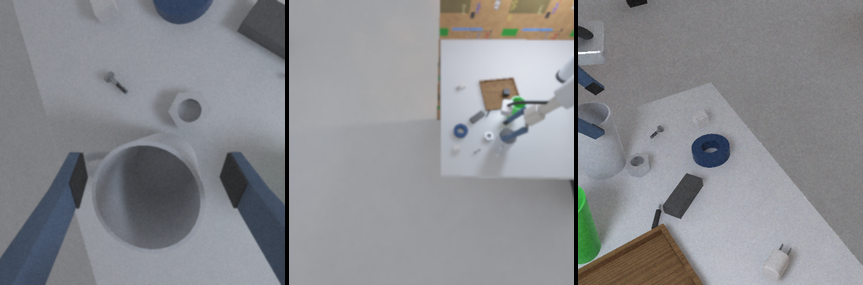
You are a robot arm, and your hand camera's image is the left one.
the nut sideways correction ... right 44 millimeters
